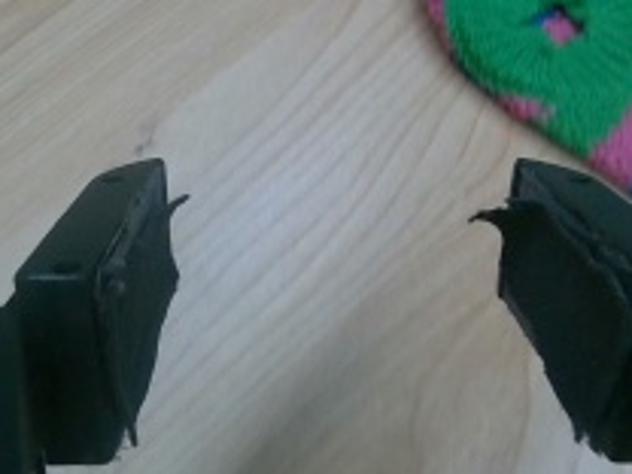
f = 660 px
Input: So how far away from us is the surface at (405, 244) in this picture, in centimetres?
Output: Roughly 16.3 centimetres
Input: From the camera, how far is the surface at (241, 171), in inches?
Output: Roughly 6.7 inches
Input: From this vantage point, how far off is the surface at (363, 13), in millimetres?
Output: Roughly 199 millimetres
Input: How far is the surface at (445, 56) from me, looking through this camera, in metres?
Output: Roughly 0.193 metres
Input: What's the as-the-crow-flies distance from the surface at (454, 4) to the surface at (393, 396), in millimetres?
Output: Roughly 114 millimetres
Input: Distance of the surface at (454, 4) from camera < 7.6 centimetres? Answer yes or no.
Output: No
